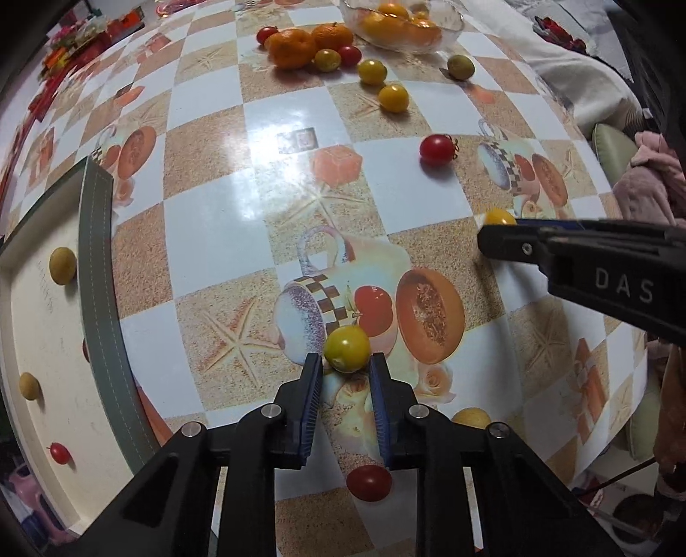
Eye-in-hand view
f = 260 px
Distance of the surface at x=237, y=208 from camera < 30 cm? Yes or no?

yes

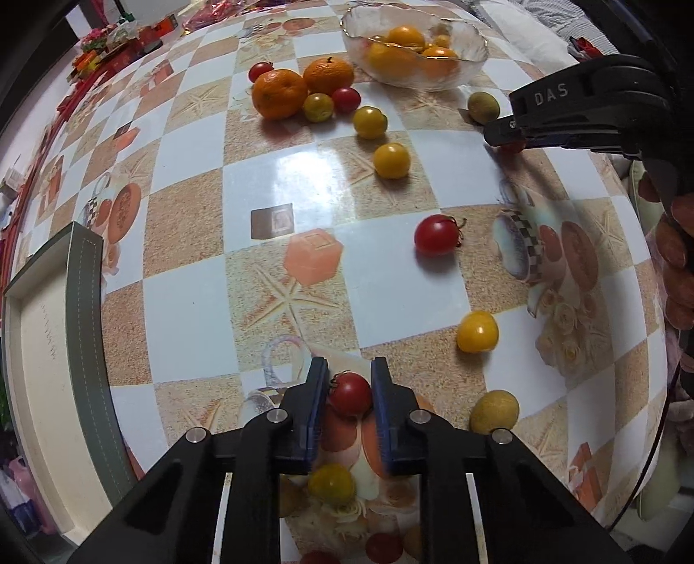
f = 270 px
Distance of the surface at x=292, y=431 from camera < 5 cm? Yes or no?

no

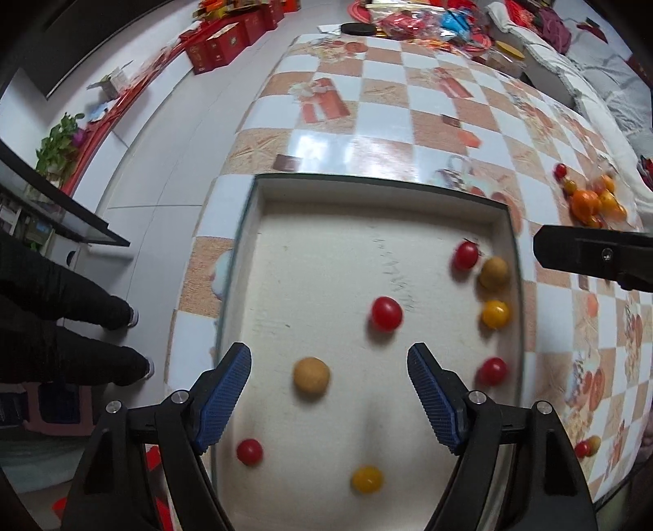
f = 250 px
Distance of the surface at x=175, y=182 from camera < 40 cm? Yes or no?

no

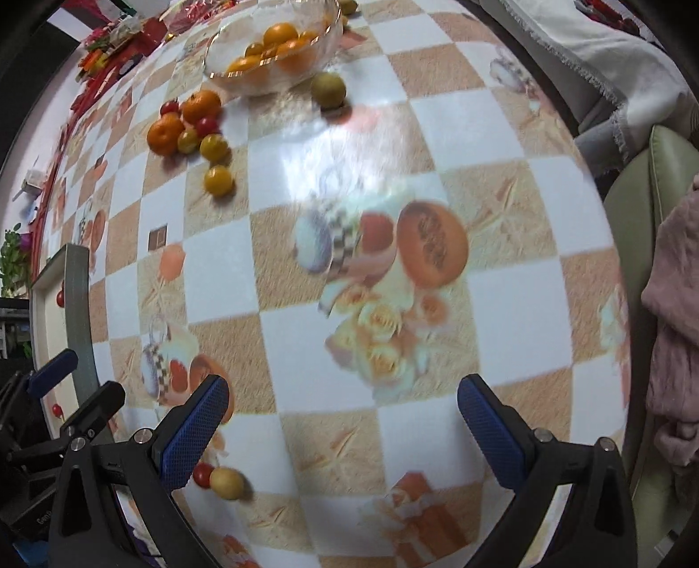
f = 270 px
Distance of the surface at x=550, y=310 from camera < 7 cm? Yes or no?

no

